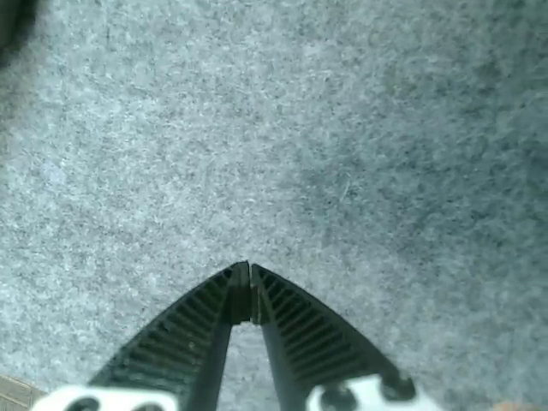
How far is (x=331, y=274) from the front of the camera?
15.5 cm

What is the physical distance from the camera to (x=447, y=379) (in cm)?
15.4

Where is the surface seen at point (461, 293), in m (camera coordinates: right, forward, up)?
(0.071, 0.146, -0.033)

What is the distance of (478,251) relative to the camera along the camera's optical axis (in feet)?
0.465

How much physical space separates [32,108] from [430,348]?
0.621ft

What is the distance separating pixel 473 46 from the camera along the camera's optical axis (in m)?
0.127

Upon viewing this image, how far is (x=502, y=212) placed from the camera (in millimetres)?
137

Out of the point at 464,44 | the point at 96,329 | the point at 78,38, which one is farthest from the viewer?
the point at 96,329

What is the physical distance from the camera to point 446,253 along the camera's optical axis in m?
0.144

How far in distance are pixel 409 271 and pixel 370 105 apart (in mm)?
64

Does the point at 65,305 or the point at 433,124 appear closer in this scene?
the point at 433,124

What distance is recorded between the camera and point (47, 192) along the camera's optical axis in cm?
17.0

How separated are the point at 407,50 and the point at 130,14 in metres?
0.101

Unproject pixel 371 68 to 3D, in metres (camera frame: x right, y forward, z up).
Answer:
(0.034, 0.134, 0.048)

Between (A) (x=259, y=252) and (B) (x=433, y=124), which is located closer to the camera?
(B) (x=433, y=124)

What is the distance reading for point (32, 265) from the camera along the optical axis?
7.11 inches

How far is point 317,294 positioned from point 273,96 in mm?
80

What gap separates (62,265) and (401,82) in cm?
16.3

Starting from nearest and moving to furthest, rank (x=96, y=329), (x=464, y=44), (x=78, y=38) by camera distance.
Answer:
(x=464, y=44)
(x=78, y=38)
(x=96, y=329)

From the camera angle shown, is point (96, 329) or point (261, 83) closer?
point (261, 83)

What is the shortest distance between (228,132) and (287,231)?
4.5 cm

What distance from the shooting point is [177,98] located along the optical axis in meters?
0.149

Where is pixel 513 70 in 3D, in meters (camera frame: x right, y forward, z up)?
(0.079, 0.126, 0.044)
